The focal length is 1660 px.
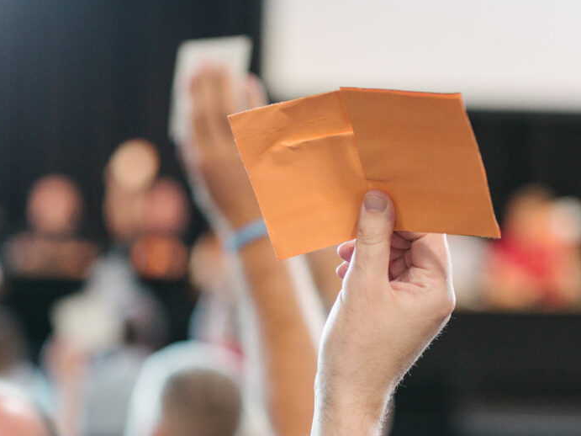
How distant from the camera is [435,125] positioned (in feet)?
3.30

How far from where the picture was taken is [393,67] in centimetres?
892

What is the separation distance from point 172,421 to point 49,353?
5.31m

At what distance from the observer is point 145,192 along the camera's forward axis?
9996mm

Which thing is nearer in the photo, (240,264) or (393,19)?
(240,264)

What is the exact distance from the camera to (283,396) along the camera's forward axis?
1471mm

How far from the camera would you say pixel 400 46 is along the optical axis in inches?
352

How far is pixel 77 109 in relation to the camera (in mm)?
10269

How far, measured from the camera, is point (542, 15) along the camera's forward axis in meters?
8.82

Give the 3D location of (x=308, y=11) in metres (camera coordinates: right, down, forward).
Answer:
(0.10, -1.14, 9.12)

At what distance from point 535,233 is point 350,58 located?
1.39m

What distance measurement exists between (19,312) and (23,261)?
28 centimetres

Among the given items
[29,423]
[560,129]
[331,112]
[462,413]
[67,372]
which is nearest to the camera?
[331,112]

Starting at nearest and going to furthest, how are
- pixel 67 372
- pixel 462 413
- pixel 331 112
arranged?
pixel 331 112
pixel 67 372
pixel 462 413

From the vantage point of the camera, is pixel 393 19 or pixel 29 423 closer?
pixel 29 423

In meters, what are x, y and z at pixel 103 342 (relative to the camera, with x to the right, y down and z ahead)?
(-0.96, 0.64, 8.55)

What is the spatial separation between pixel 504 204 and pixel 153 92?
7.47ft

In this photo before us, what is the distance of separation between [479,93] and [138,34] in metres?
2.30

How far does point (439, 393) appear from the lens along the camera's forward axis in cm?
777

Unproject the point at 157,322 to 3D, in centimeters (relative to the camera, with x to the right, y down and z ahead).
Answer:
(-72, 57, 907)

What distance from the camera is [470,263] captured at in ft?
28.8

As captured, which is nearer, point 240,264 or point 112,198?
point 240,264

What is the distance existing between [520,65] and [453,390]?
1.97 meters
